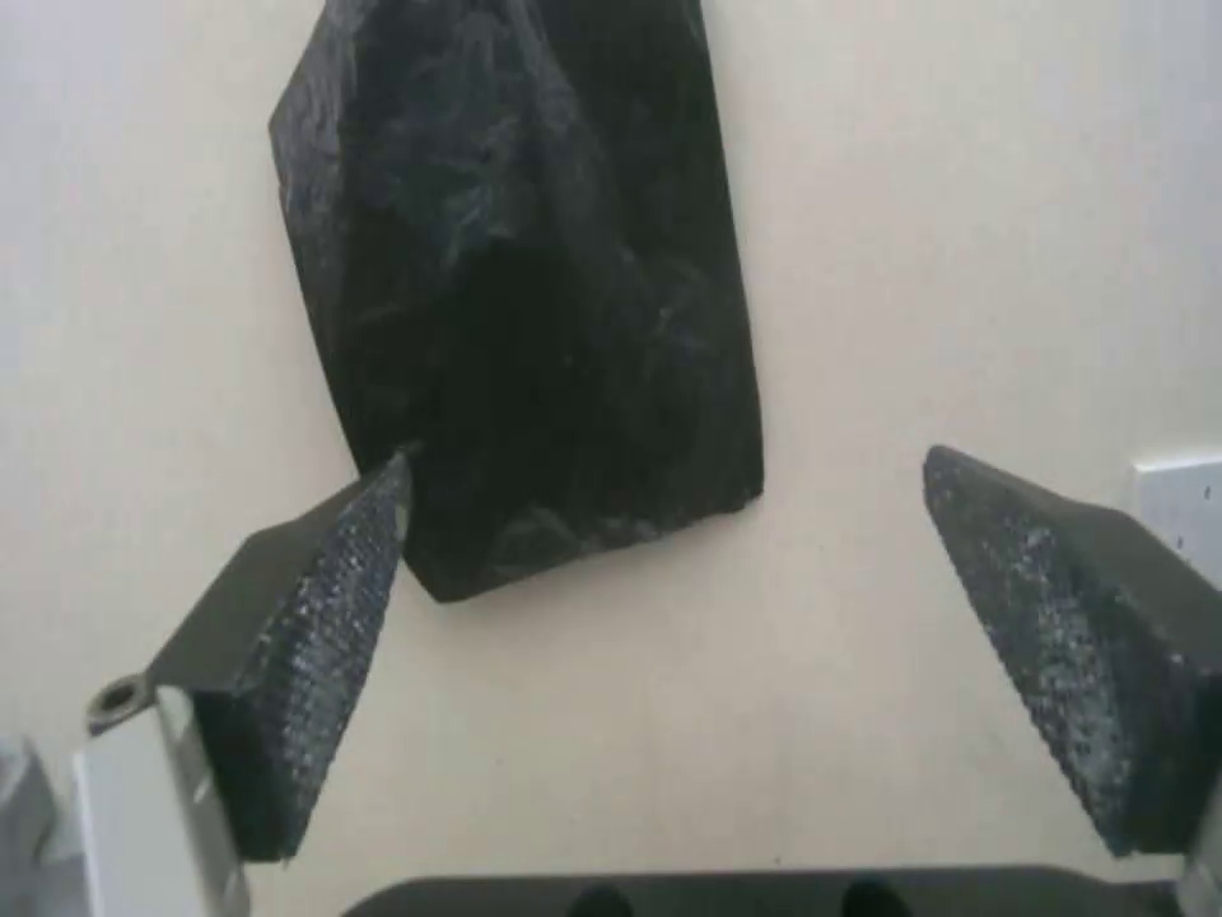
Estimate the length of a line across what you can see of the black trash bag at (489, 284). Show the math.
True size ~ 29.1 cm
Edge pixels: (308, 312), (736, 248)
Apparent size = sqrt((736 - 308)**2 + (312 - 248)**2) = 433 px
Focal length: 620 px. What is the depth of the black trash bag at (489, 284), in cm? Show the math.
Distance = focal length * true size / apparent size = 620 * 29.1 / 433 = 41.7 cm
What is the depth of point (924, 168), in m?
0.39
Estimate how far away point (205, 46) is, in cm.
38.1
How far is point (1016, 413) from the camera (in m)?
0.44
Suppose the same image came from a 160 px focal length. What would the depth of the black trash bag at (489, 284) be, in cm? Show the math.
Distance = focal length * true size / apparent size = 160 * 29.1 / 433 = 10.8 cm
